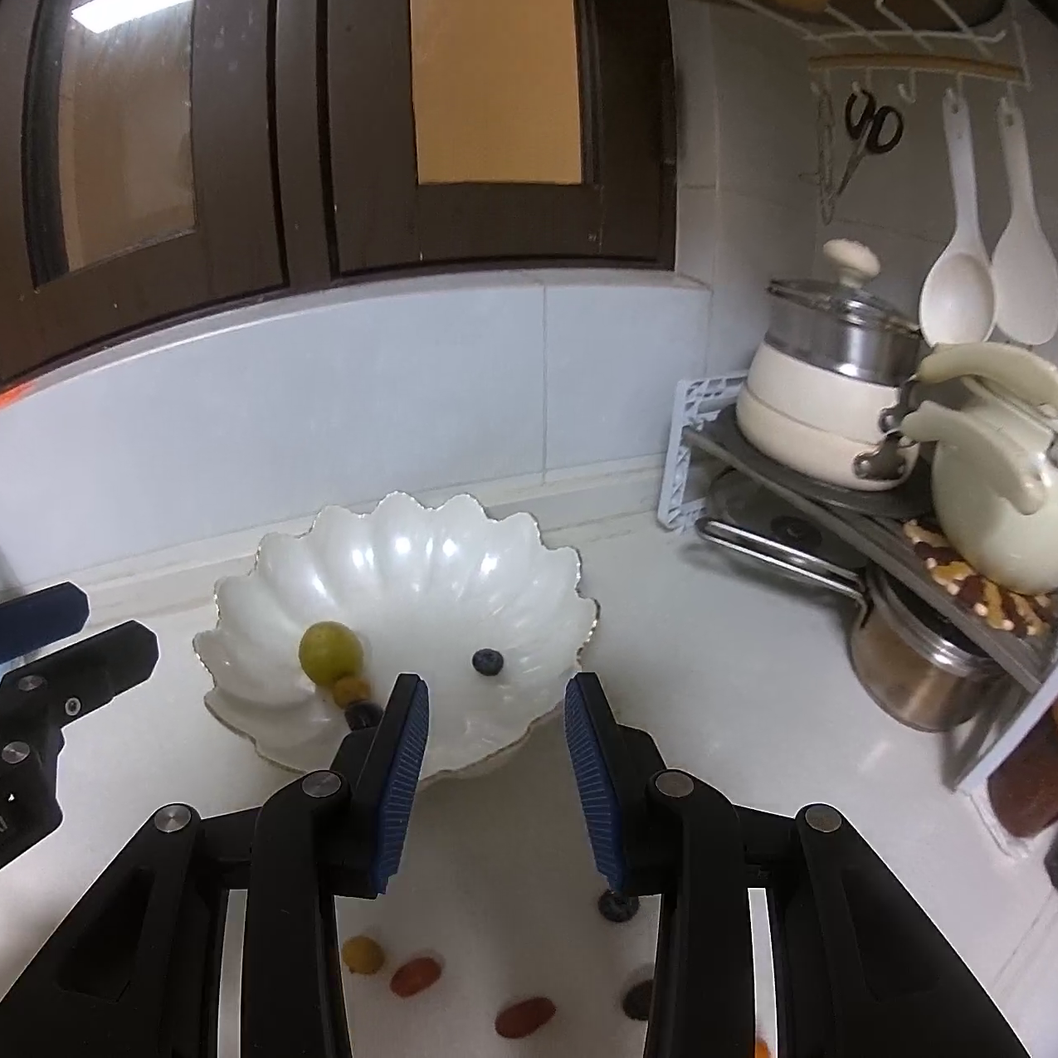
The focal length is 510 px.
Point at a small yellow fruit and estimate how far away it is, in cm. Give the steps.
Position in the image: (329, 647)
Edges: (317, 623), (340, 678)
Span in the image = sqrt((340 - 317)**2 + (678 - 623)**2) = 60 px
True span ~ 4.2 cm
Distance = focal length * true span / span in the image = 510 * 4.2 / 60 = 35.7 cm
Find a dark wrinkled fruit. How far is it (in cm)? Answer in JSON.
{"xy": [615, 906], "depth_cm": 22.2}
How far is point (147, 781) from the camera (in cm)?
28.8
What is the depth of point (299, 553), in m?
0.424
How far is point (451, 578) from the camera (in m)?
0.446
